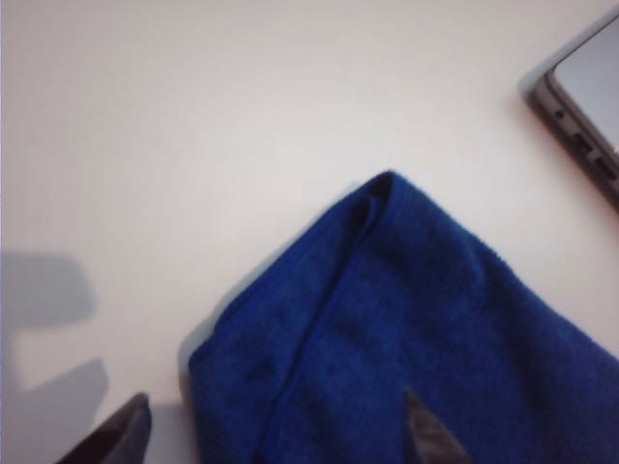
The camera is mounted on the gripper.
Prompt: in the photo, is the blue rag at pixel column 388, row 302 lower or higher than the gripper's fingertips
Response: Higher.

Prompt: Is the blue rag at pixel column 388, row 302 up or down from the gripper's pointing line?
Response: Down.

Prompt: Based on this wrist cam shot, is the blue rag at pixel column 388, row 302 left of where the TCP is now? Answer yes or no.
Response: No.

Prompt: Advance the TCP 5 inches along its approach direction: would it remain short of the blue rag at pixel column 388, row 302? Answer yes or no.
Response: No.

